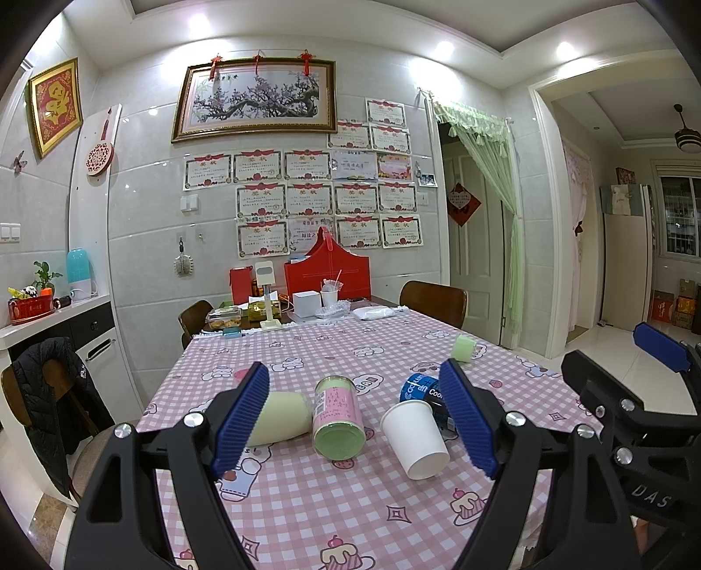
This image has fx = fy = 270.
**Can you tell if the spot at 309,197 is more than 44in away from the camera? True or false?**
true

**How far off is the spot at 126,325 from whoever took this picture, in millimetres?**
1150

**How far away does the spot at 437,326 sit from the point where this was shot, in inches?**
32.4

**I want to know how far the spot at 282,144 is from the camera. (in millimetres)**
1313

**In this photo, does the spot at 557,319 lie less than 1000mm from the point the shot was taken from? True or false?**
false

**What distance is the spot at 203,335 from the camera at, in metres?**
0.839

